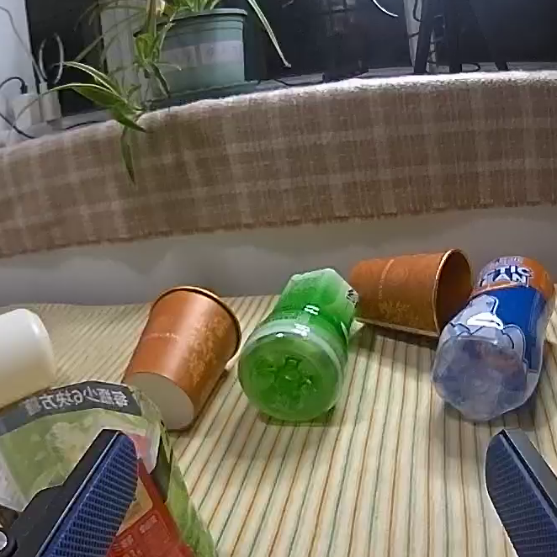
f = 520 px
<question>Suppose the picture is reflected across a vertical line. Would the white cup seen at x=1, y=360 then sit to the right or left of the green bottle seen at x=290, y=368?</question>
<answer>Right.</answer>
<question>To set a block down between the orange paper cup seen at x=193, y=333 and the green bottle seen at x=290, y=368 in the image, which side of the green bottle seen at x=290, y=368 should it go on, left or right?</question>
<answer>Left.</answer>
